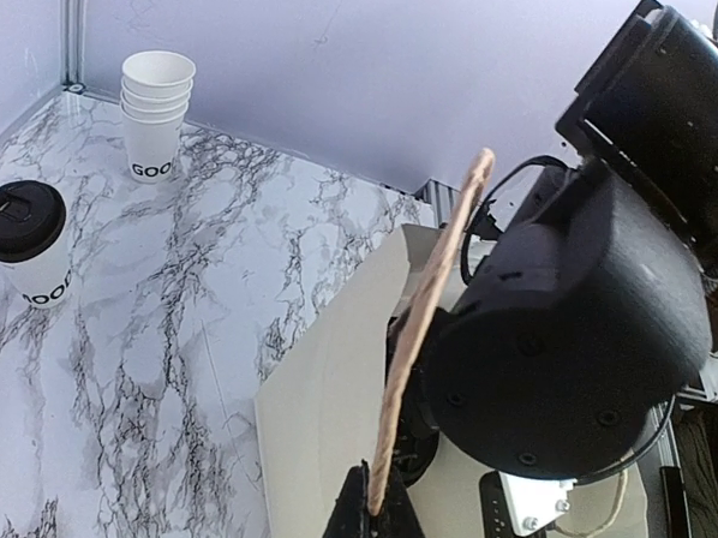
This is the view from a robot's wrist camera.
Find a lidded white cup and give the pixel.

(x=29, y=246)

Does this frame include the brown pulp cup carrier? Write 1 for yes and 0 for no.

0

Tell me the distance from the viewpoint to the spot at (x=184, y=506). Write numbers in words.

thirty centimetres

